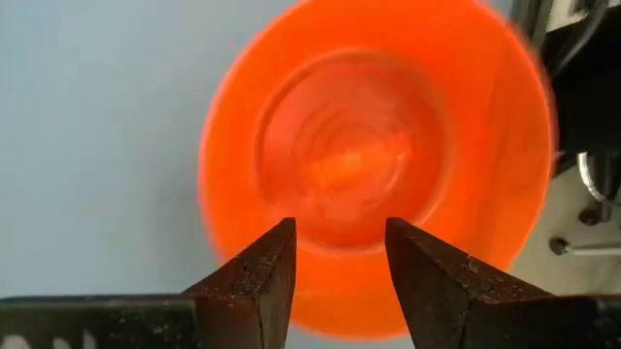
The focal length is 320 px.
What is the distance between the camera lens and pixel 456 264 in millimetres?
70

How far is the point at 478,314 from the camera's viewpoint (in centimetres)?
5.6

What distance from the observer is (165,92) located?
0.384ft

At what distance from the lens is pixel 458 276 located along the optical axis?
65mm

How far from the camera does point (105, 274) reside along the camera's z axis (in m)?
0.128

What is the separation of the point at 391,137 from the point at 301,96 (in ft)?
0.144

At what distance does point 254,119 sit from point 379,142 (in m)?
0.055

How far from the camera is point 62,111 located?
0.367 feet

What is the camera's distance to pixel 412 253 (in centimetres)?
8.3

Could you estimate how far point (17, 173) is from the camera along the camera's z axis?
0.113 meters

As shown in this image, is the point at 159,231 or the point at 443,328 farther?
the point at 159,231

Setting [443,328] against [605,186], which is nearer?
[443,328]

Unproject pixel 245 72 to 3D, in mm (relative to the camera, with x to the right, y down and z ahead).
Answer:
(-26, -40, 118)

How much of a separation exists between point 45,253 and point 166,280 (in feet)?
0.151

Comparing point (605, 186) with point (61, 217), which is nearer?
point (61, 217)

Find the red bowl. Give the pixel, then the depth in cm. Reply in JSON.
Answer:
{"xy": [374, 166], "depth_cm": 14.1}

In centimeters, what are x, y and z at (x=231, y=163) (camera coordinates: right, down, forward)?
(-3.3, -0.6, 12.6)

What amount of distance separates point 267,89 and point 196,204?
0.055 meters
